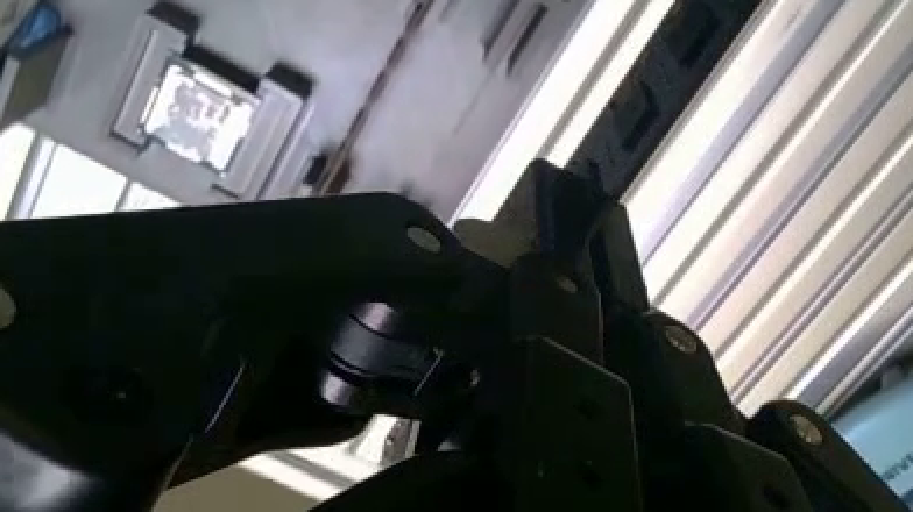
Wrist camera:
<question>Judging by the image, how wide do you think the square silver processor @ (x=196, y=115) is? No need to be exact.</question>
<answer>36 millimeters</answer>
<question>Estimate the camera's range to the square silver processor @ (x=196, y=115). No need to be exact.</question>
<answer>347 millimeters</answer>
